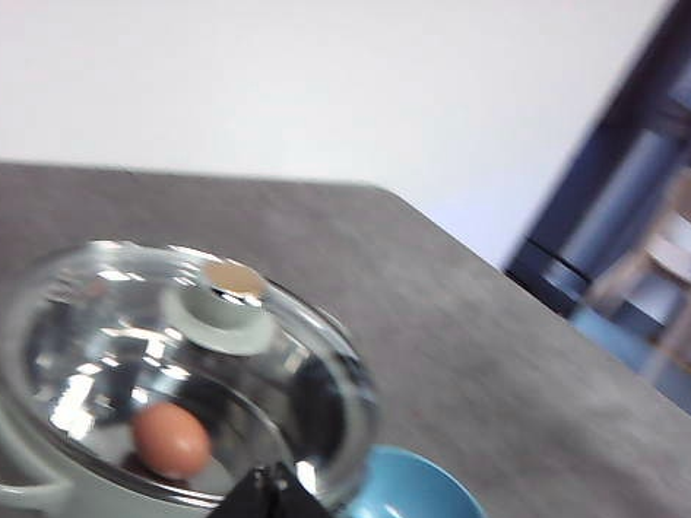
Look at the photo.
Of the lid @ (110, 329) and the brown egg @ (173, 441), the more compact one in real life is the brown egg.
camera-frame move from the lid @ (110, 329) to the brown egg @ (173, 441): 0.050 m to the right, 0.071 m down and 0.046 m back
